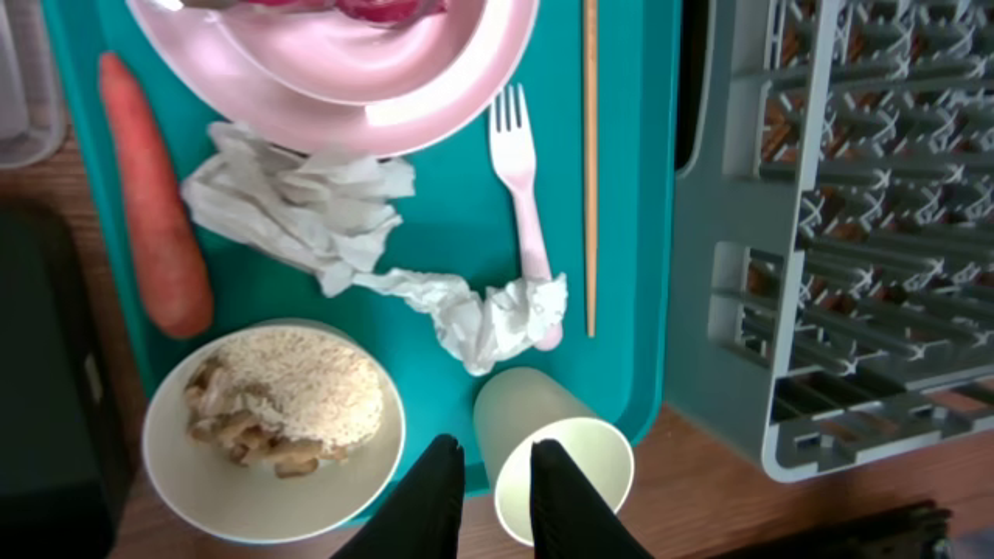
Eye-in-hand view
**Were the orange carrot dragged directly toward the gripper, would it drift left or right in this view? Return JSON.**
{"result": "right"}

**The orange carrot lands on which side, left or right, if the image is flipped top-to-bottom? Return JSON.**
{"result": "left"}

